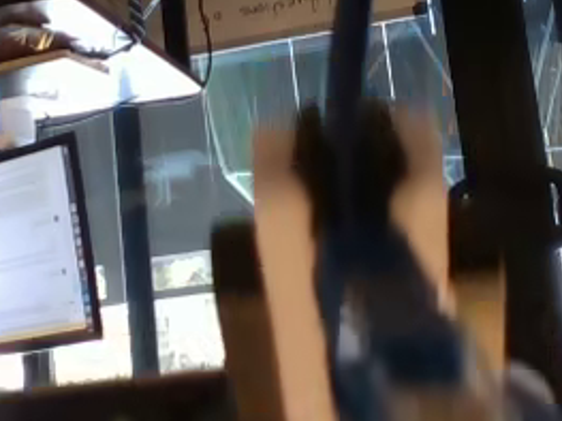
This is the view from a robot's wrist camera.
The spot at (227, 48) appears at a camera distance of 2483 millimeters.
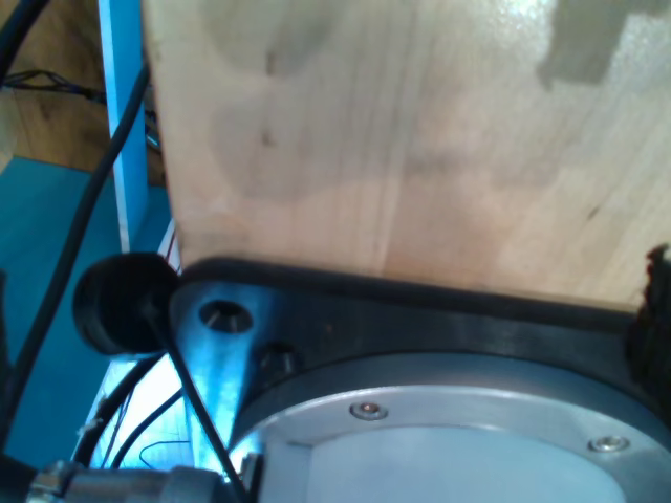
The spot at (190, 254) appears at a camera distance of 128 millimeters.
